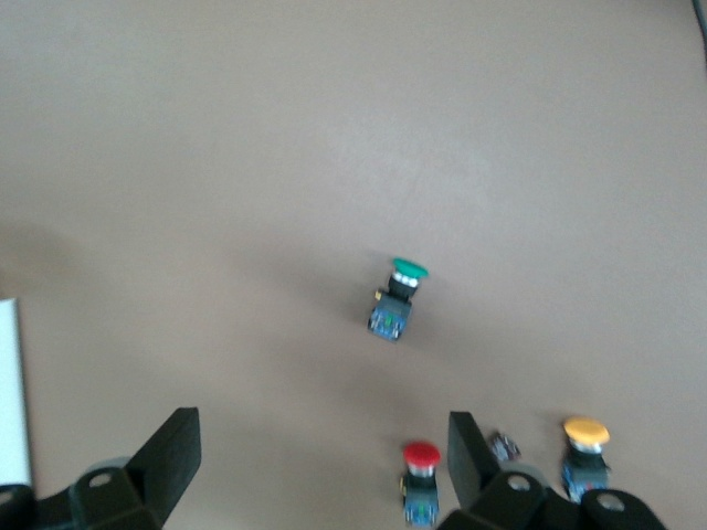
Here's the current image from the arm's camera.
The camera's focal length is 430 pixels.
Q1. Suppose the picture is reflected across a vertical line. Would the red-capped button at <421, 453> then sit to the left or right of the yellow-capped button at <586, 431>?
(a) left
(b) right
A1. (b) right

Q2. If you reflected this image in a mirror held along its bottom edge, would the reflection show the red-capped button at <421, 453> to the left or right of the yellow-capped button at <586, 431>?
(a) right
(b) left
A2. (b) left

